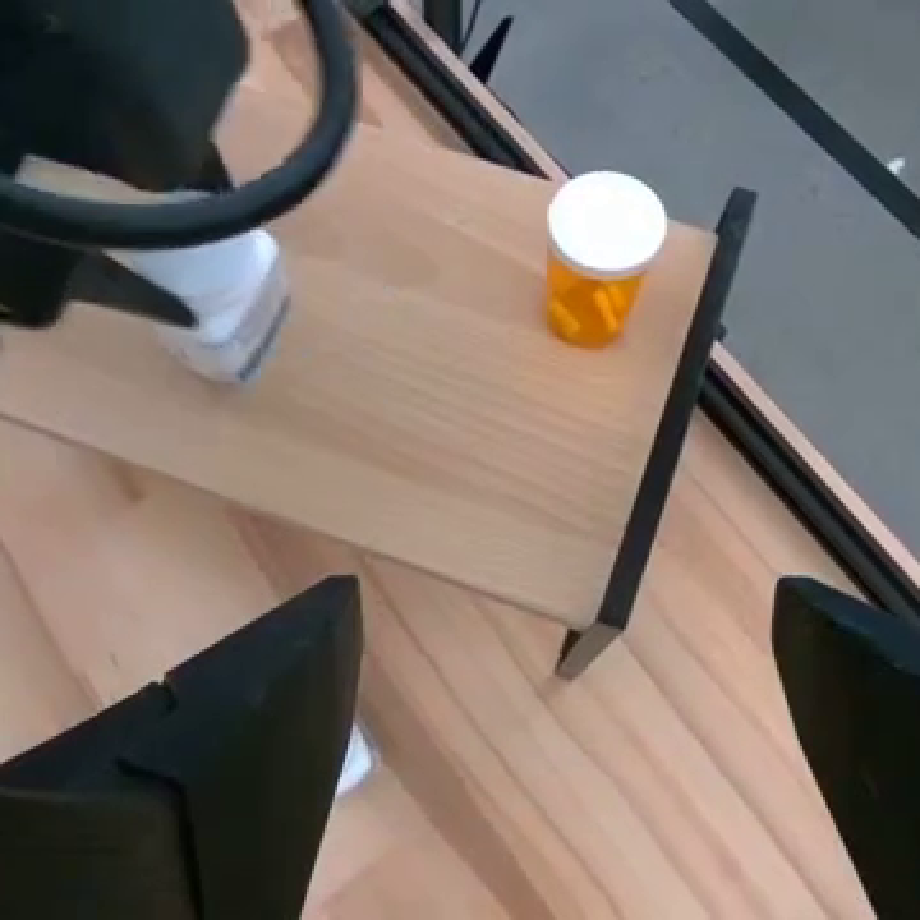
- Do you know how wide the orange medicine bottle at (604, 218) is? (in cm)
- I'd say 3.8 centimeters.
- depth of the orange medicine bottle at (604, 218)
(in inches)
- Roughly 12.2 inches from the viewpoint.
